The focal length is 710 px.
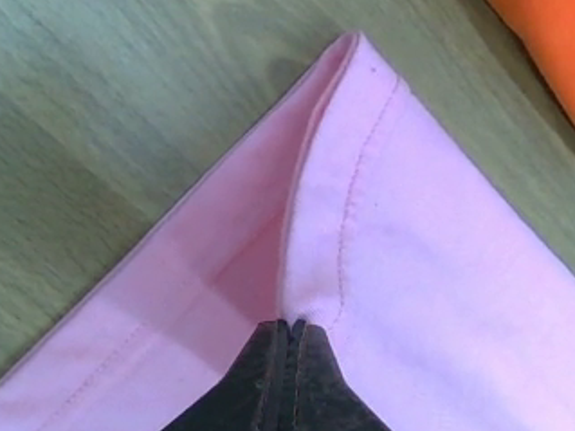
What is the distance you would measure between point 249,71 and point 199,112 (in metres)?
0.02

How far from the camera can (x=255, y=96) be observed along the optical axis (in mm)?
207

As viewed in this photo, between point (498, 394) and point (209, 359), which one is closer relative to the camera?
point (209, 359)

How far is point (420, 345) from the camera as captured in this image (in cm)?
23.2

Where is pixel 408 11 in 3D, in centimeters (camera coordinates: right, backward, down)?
(3.7, -21.9, -6.2)

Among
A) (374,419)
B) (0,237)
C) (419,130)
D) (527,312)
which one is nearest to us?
(374,419)

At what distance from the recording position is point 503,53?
232 mm

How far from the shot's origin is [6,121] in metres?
0.19

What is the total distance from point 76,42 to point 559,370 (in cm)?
19.8

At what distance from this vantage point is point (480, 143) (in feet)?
0.77

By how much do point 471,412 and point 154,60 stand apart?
158mm

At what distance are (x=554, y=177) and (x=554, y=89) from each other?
0.121ft

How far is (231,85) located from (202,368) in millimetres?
83

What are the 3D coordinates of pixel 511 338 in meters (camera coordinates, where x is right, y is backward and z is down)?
(0.079, -0.244, 0.043)

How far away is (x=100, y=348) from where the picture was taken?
7.85 inches

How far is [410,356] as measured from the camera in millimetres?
231

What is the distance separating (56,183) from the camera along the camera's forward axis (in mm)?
192

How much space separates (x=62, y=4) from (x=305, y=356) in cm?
12.1

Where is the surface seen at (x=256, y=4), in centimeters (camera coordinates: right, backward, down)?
(-0.8, -20.3, -5.9)

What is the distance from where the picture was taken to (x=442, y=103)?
0.23m

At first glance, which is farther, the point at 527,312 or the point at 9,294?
the point at 527,312

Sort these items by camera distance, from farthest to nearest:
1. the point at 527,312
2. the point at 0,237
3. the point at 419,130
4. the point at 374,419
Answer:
1. the point at 527,312
2. the point at 419,130
3. the point at 0,237
4. the point at 374,419

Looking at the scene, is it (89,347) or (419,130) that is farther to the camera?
(419,130)
